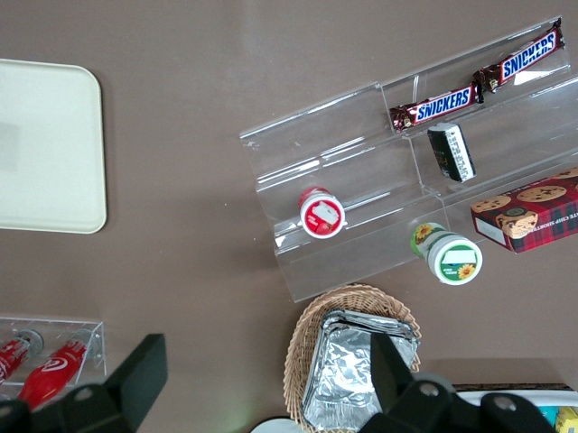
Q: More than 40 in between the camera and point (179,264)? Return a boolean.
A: false
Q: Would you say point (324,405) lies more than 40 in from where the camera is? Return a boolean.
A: false
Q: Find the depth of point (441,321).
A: 25.6 in
